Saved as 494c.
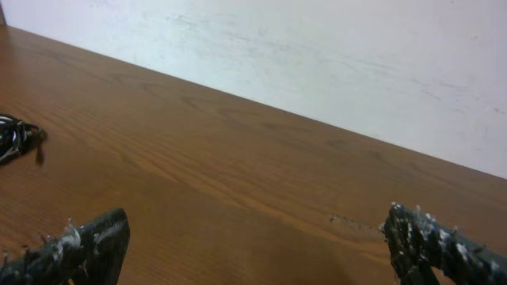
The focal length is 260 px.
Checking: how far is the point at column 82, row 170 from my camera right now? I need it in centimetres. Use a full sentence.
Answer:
Looking through the camera, the point at column 82, row 170 is about 33.3cm away.
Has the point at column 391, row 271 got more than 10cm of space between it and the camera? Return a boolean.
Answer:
True
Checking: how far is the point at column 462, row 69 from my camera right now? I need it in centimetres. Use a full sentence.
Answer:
From the lens, the point at column 462, row 69 is about 46.7cm away.
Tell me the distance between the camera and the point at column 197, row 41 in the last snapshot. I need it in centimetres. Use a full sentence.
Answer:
The point at column 197, row 41 in the last snapshot lies at roughly 60.1cm from the camera.
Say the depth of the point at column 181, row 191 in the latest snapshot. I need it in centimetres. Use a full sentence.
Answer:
In camera coordinates, the point at column 181, row 191 in the latest snapshot has a depth of 33.4cm.
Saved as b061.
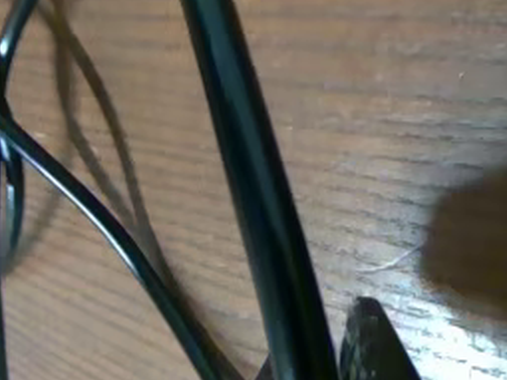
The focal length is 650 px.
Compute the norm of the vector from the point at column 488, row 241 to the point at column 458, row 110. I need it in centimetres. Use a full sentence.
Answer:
The point at column 458, row 110 lies at a distance from the point at column 488, row 241 of about 2.1cm.
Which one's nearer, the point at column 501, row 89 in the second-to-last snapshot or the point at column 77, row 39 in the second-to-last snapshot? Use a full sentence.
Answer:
When the point at column 501, row 89 in the second-to-last snapshot and the point at column 77, row 39 in the second-to-last snapshot are compared by distance to the camera, the closer is the point at column 501, row 89 in the second-to-last snapshot.
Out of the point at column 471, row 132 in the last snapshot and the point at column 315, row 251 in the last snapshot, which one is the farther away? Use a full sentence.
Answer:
When the point at column 471, row 132 in the last snapshot and the point at column 315, row 251 in the last snapshot are compared by camera distance, the farther is the point at column 315, row 251 in the last snapshot.
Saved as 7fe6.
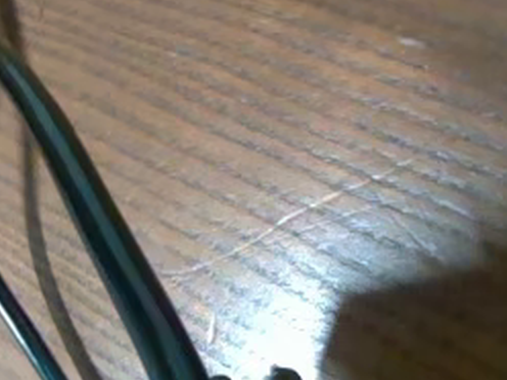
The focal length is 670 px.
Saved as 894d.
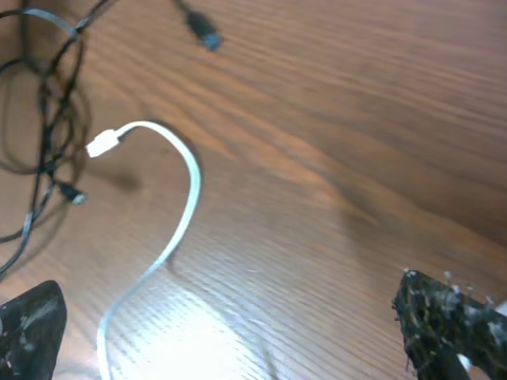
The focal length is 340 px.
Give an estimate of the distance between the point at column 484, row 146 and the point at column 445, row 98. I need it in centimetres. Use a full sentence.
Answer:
Measured point to point, the point at column 484, row 146 and the point at column 445, row 98 are 3.8cm apart.
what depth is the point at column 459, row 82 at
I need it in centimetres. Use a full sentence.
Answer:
Looking through the camera, the point at column 459, row 82 is about 22.6cm away.
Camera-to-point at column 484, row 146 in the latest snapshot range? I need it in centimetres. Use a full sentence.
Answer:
Relative to the camera, the point at column 484, row 146 in the latest snapshot sits at a depth of 21.4cm.
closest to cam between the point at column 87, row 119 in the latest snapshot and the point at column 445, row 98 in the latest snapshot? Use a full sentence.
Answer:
Of the point at column 87, row 119 in the latest snapshot and the point at column 445, row 98 in the latest snapshot, the shallower in depth is the point at column 445, row 98 in the latest snapshot.
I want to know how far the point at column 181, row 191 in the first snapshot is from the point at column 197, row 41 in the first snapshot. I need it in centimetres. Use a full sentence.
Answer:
The Euclidean distance from the point at column 181, row 191 in the first snapshot to the point at column 197, row 41 in the first snapshot measures 40.3cm.
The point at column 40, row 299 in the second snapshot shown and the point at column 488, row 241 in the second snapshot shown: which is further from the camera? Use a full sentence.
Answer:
Measured from the camera, the farther of the point at column 40, row 299 in the second snapshot shown and the point at column 488, row 241 in the second snapshot shown is the point at column 40, row 299 in the second snapshot shown.
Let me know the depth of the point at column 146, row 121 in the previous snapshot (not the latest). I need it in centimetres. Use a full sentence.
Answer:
The depth of the point at column 146, row 121 in the previous snapshot (not the latest) is 12.8cm.
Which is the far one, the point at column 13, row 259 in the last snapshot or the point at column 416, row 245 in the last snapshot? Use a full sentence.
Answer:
Between the point at column 13, row 259 in the last snapshot and the point at column 416, row 245 in the last snapshot, the more distant from the lens is the point at column 13, row 259 in the last snapshot.
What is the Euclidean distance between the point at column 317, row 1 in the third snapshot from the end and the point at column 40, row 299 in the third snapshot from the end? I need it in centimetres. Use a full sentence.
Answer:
The distance from the point at column 317, row 1 in the third snapshot from the end to the point at column 40, row 299 in the third snapshot from the end is 12.4cm.
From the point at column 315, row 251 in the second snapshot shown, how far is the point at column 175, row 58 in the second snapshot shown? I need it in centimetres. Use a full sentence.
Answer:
Going straight from the point at column 315, row 251 in the second snapshot shown to the point at column 175, row 58 in the second snapshot shown covers 5.1cm.
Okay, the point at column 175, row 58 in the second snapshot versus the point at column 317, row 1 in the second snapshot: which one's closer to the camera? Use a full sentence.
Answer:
Of the point at column 175, row 58 in the second snapshot and the point at column 317, row 1 in the second snapshot, nearest the camera position is the point at column 317, row 1 in the second snapshot.
